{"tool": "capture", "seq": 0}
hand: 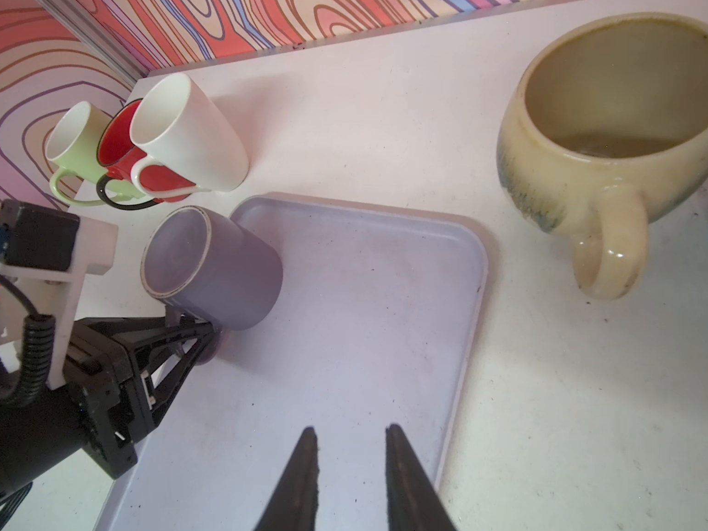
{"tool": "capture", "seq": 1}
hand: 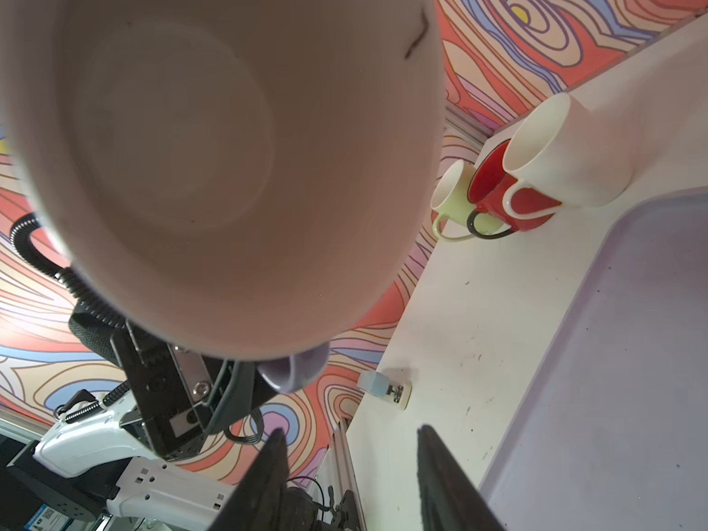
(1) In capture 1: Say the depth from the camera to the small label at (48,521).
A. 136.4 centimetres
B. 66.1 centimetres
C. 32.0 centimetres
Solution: B. 66.1 centimetres
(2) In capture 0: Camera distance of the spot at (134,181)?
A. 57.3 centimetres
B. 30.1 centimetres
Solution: B. 30.1 centimetres
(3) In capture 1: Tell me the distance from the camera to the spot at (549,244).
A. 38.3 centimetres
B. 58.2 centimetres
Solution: A. 38.3 centimetres
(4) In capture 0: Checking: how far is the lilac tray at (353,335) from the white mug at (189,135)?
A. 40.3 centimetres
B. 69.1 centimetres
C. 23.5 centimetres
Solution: C. 23.5 centimetres
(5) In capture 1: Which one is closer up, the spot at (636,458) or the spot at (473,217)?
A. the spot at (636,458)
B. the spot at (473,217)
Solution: A. the spot at (636,458)
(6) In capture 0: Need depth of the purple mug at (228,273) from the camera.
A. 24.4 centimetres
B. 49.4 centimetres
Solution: A. 24.4 centimetres
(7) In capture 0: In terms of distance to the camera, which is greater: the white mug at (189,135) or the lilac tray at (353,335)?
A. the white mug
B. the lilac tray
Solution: A. the white mug
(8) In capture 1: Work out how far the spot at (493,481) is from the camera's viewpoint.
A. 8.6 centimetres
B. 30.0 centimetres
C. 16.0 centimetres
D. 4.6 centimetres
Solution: B. 30.0 centimetres
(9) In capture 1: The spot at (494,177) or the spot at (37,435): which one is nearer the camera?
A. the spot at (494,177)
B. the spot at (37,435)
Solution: A. the spot at (494,177)
